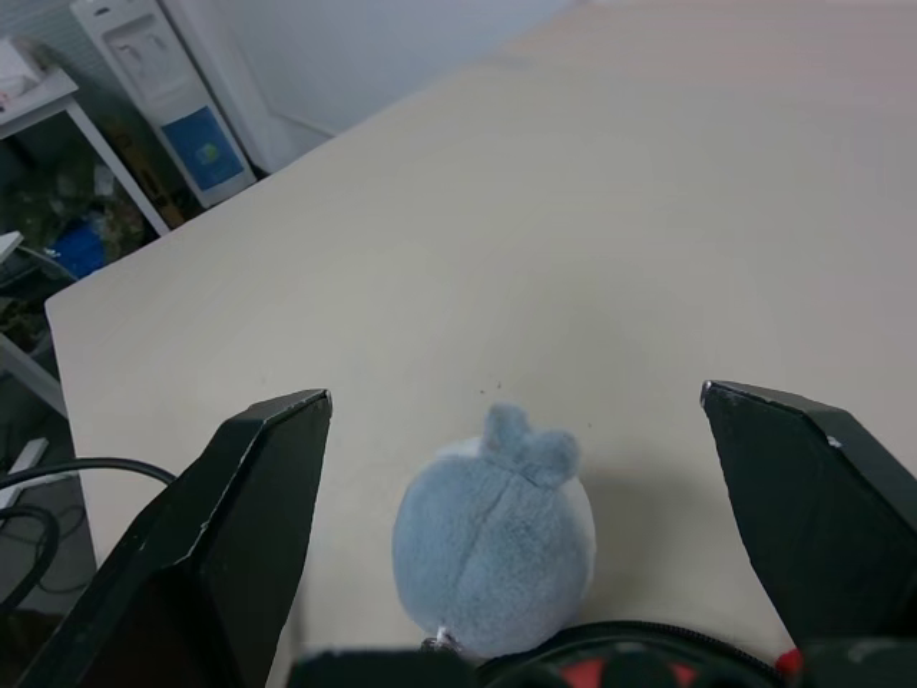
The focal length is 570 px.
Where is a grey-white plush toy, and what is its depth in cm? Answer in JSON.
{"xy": [495, 529], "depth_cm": 17.3}
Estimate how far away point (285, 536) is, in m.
0.078
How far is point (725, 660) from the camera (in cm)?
17.5
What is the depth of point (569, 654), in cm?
17.8
